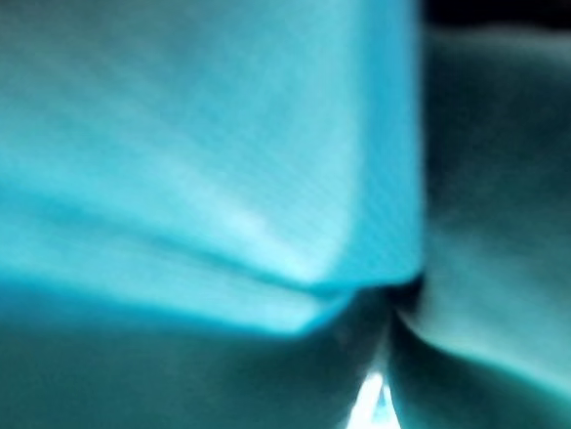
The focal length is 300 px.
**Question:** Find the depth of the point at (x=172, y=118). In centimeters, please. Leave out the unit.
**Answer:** 7.3

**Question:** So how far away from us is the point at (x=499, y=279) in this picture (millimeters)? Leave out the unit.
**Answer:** 79

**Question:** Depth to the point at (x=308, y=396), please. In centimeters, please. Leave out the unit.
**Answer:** 7.2

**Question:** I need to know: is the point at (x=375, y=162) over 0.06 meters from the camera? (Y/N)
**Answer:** Y

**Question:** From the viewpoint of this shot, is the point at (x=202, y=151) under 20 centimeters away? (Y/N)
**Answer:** Y

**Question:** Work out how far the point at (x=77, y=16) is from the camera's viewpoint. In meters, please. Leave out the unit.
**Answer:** 0.060

